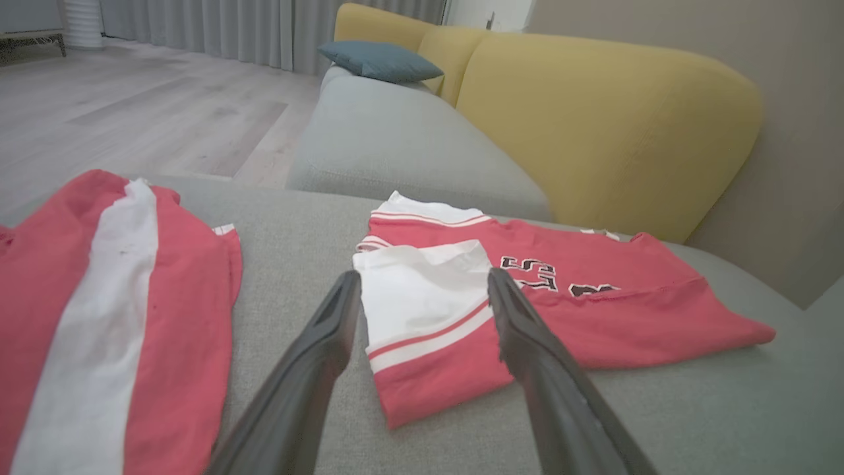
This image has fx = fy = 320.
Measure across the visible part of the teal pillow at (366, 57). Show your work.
Real span ≈ 65.5 cm
Edge pixels: (318, 48), (443, 73)
Span in the image = √((443 − 318)² + (73 − 48)²) = 127 px
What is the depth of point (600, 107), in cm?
66.3
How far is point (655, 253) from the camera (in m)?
0.433
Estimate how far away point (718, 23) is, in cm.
72.9
